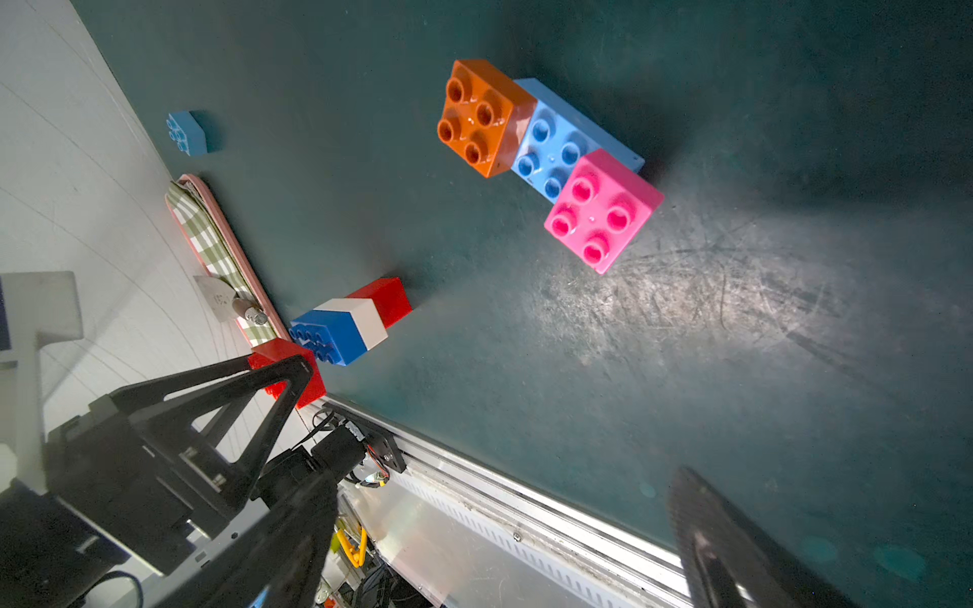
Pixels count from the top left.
compared to the red lego brick at (310, 387), the light blue brick at (558, 142) is more to the right in this shot.
toward the red lego brick at (310, 387), the camera-relative depth direction for the light blue brick at (558, 142): farther
The red lego brick at (310, 387), when compared with the orange brick at (477, 115) in the photo, sits on the left.
direction to move the red lego brick at (310, 387) to reach the pink brick at (603, 211), left or right: right
Toward the light blue brick at (558, 142), the red lego brick at (310, 387) must move in the image in this vertical direction: up.
toward the orange brick at (477, 115), the camera-relative depth direction for the red lego brick at (310, 387): closer
Toward the red lego brick at (310, 387), the orange brick at (477, 115) must move in the image in this vertical direction: down.
